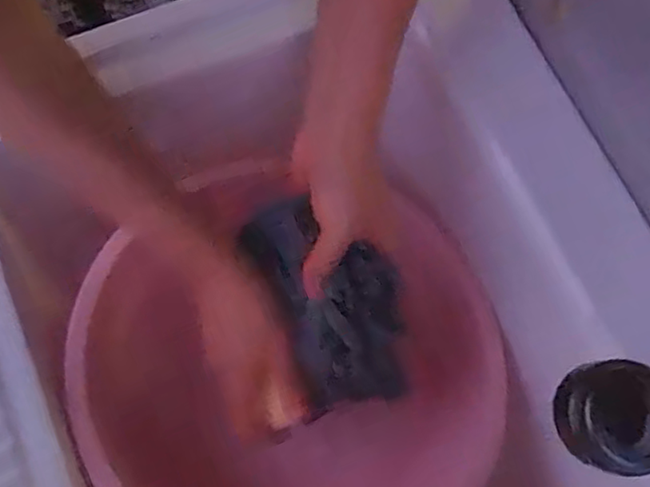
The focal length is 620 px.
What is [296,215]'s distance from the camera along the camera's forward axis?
41.5 centimetres

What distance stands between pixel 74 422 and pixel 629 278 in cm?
37.7

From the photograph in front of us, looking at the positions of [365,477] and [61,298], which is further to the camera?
[365,477]

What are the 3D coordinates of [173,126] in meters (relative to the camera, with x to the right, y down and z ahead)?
(-0.132, -0.102, 0.533)

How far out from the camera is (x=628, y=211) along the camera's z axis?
433 millimetres

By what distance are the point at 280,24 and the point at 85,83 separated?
21.8 centimetres

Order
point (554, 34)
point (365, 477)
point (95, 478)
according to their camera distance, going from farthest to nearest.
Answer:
point (365, 477), point (554, 34), point (95, 478)

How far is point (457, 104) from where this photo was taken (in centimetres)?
47.2

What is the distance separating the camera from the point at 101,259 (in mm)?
459

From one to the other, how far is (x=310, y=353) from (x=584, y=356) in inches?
7.11

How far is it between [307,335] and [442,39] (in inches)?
9.56

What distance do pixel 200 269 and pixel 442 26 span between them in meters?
0.256

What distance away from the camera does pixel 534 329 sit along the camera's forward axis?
462 mm

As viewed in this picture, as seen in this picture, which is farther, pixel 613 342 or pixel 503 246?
pixel 503 246

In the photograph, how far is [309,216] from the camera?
414 mm

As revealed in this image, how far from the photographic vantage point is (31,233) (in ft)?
1.537

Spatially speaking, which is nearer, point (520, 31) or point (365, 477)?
point (520, 31)

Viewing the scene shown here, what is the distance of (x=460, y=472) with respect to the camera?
0.489m

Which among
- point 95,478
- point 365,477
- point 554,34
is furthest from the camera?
point 365,477

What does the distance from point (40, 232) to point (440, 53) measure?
0.336 meters

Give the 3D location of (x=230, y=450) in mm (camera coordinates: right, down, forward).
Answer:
(-84, 185, 551)

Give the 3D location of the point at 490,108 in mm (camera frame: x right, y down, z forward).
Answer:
(119, -98, 460)

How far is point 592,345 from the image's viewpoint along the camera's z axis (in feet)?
1.364
